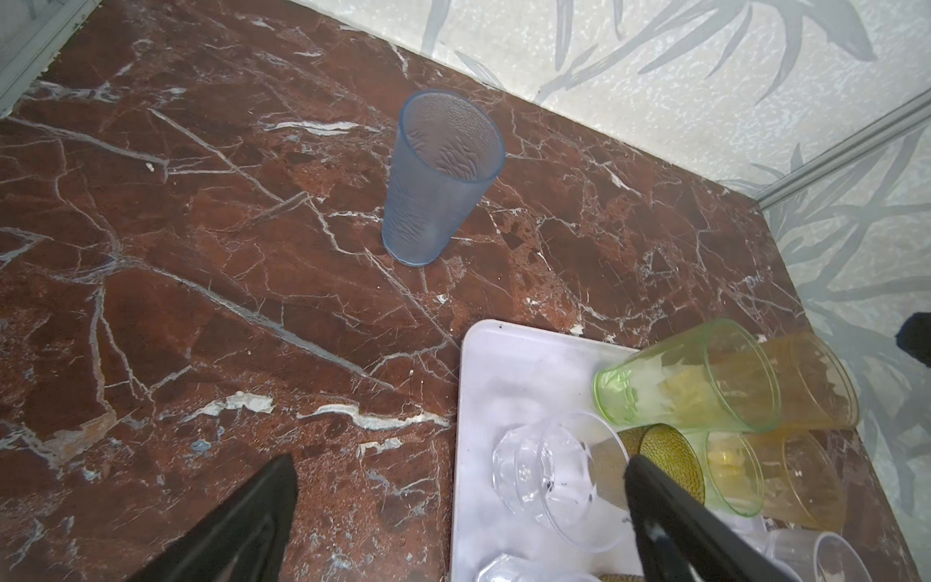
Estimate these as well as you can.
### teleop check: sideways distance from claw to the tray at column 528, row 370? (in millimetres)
right: 70

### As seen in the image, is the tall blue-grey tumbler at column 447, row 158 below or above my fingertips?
above

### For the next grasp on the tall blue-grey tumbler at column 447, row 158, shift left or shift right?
left

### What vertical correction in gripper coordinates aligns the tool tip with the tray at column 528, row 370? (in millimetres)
down: 141

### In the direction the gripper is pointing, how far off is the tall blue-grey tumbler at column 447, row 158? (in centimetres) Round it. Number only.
26

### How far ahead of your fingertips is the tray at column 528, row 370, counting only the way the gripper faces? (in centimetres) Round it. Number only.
21

